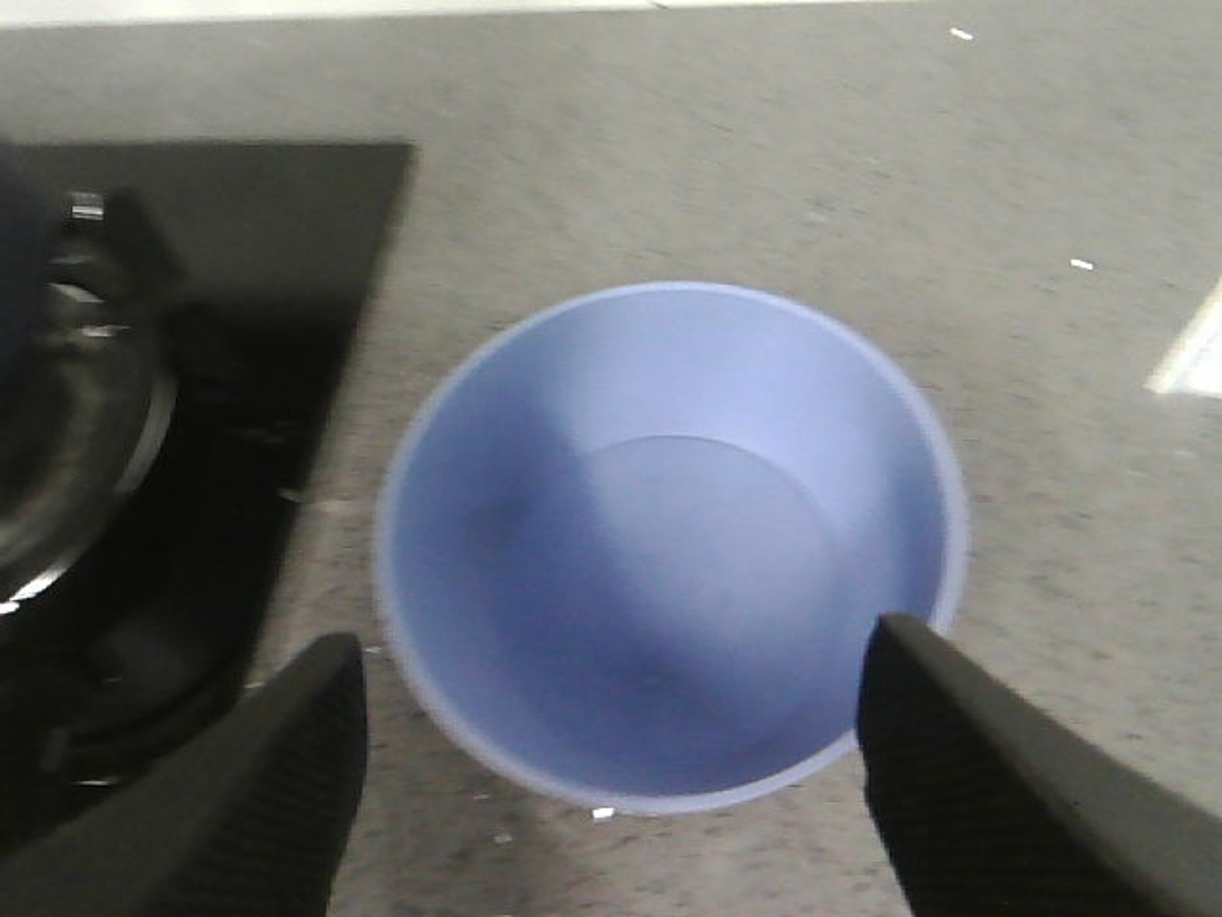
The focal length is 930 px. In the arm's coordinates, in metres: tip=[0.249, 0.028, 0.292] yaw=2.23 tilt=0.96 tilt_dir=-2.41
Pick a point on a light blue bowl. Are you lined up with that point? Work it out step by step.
Light blue bowl: at (659, 507)
Where the gripper would land if it went straight down: (693, 899)
Gap right in the picture ≈ -0.002 m
Gap up in the picture ≈ 0.114 m
Picture right, in the arm's axes = (cos(yaw), sin(yaw)) = (cos(2.23), sin(2.23)) = (-0.612, 0.790)
Picture up, in the arm's axes = (-sin(yaw), cos(yaw)) = (-0.790, -0.612)
Move = gap right * picture right + gap up * picture up = -0.002 * (-0.612, 0.790) + 0.114 * (-0.790, -0.612) = (-0.089, -0.071) m
Target = tip + move = (0.249, 0.028) + (-0.089, -0.071) = (0.160, -0.043) m
Distance to move = sqrt((-0.089)^2 + (-0.071)^2) = 0.114 m
Lined up (within 0.02 m)? 0.114 >= 0.02, so no
